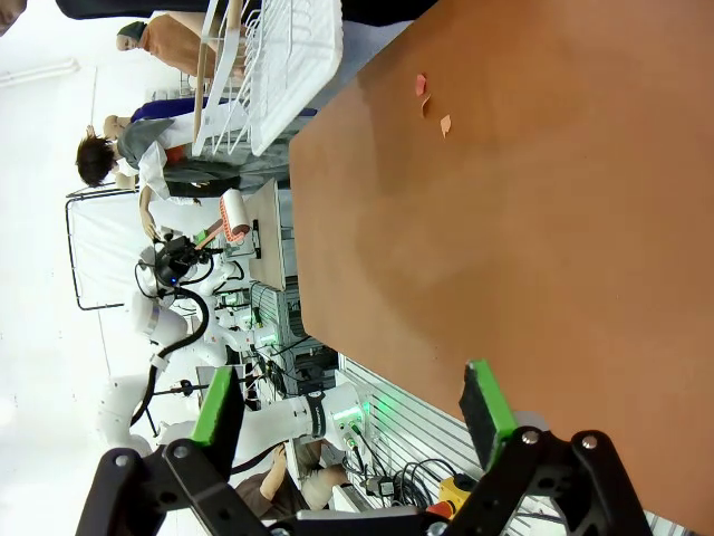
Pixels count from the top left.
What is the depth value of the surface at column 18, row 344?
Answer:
265.9 cm
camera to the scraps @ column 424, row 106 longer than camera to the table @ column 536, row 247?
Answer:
yes
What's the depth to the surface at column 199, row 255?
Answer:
95.4 cm
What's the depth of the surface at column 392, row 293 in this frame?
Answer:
70.4 cm
